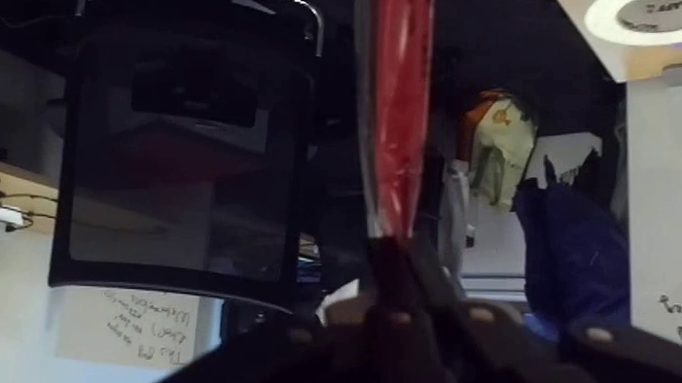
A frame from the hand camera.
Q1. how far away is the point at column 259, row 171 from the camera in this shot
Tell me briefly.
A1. About 1.61 m from the camera.

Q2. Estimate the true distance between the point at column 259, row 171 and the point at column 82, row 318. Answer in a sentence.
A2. That's roughly 1.15 m.

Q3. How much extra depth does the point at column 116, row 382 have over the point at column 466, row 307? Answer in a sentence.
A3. Depth difference is 2.63 m.

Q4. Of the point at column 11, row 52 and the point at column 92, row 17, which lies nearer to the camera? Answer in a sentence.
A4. The point at column 92, row 17 is the nearer one.

